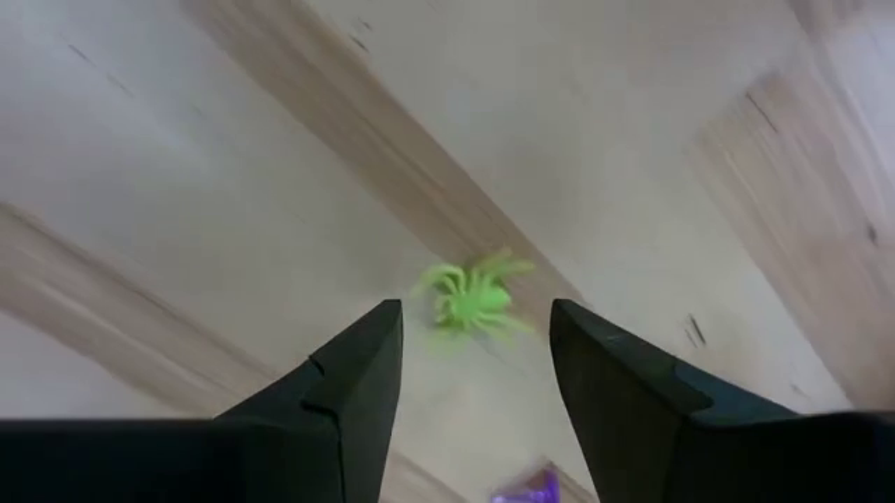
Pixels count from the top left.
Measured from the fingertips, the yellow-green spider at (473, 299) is 1.4 centimetres away.
